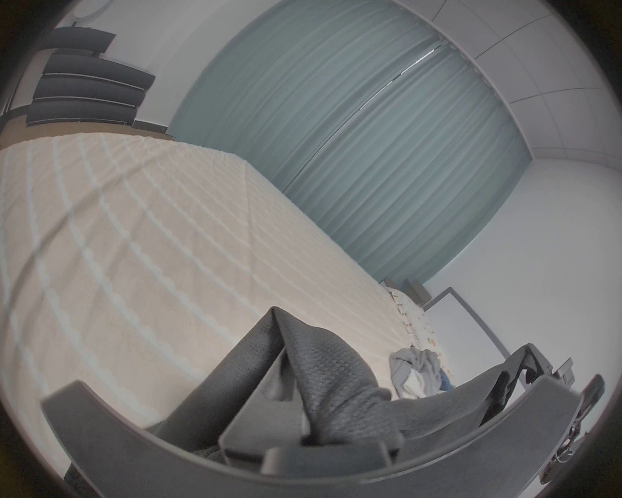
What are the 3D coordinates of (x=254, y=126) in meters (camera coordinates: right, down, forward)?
(-0.514, -1.108, 1.285)

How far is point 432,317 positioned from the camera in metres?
1.199

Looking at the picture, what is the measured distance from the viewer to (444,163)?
46.25 inches

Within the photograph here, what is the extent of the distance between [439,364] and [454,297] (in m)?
1.045

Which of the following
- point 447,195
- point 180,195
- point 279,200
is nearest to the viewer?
point 180,195

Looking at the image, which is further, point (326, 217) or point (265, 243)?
point (326, 217)

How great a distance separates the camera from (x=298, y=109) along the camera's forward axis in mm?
1193

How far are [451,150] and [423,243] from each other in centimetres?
93.6

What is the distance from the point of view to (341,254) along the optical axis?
1097 millimetres

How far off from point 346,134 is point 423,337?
5.208 feet

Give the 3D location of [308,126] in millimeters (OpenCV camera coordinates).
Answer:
(-17, -1039, 1239)

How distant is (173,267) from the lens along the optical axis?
0.755ft

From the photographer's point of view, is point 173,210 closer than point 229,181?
Yes

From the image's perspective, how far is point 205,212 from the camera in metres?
0.388

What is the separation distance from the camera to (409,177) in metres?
1.272

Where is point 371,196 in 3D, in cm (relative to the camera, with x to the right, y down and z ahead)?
(52.7, -44.9, 138.2)

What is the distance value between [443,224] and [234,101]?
234.1cm

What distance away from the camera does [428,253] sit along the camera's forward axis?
1.490 metres

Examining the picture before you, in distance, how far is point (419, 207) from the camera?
1352mm

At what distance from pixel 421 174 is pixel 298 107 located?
4.027 feet

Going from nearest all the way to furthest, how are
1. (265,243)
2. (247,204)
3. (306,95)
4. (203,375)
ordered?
(203,375), (265,243), (247,204), (306,95)

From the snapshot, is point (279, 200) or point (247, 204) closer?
point (247, 204)

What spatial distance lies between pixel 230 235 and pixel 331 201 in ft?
3.849
